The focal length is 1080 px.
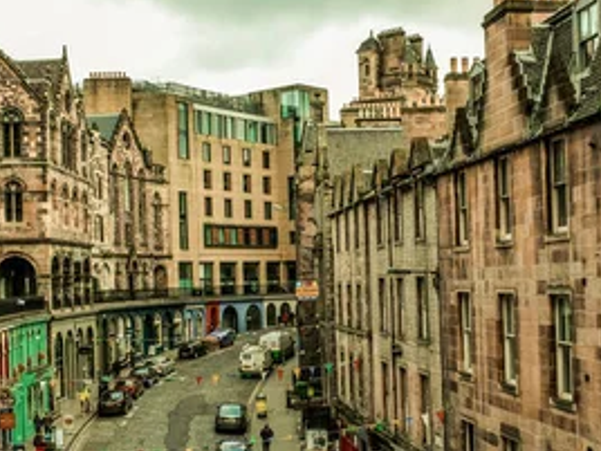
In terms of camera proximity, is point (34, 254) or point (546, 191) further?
point (34, 254)

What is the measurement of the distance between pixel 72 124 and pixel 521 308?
5178 cm

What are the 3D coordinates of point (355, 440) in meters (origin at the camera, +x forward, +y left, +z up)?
(39.24, -2.01, -7.87)

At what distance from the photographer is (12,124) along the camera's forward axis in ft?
207

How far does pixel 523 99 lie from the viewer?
2114cm

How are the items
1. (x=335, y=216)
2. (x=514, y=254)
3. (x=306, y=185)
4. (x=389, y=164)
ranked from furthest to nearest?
(x=306, y=185) → (x=335, y=216) → (x=389, y=164) → (x=514, y=254)

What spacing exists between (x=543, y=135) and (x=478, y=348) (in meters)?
6.14

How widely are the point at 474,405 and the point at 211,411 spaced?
3538 cm

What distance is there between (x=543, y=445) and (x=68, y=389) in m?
49.1

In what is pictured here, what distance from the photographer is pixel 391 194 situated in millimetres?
33321

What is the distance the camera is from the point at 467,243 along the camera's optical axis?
24.7 meters

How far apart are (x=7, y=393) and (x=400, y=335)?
63.0 ft

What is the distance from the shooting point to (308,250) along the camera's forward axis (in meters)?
74.0

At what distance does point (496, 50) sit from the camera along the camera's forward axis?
23.1m

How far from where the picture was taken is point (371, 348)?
3673cm

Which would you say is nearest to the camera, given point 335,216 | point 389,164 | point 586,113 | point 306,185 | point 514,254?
point 586,113

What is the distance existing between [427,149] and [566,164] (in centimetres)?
1104

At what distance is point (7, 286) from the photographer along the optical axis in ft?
209

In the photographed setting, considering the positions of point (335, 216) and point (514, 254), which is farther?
point (335, 216)

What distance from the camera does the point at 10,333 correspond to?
4704 cm

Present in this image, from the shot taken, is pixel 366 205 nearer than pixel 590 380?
No

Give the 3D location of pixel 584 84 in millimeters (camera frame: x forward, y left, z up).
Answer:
(19195, -5032, 2501)

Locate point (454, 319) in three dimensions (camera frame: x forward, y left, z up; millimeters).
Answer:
(25875, -3696, -2266)
